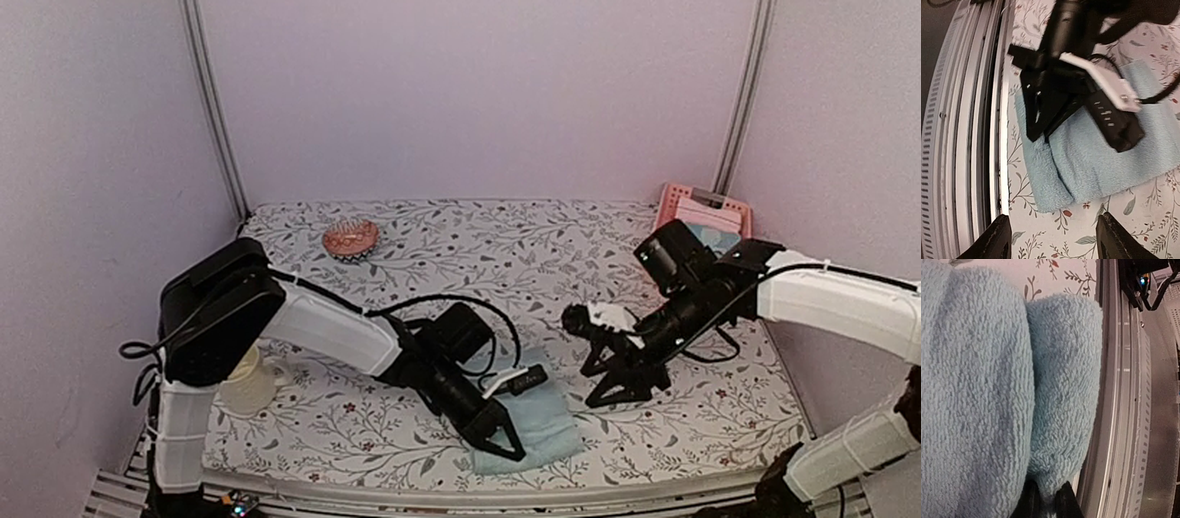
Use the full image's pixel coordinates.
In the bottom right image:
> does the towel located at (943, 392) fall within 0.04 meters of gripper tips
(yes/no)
no
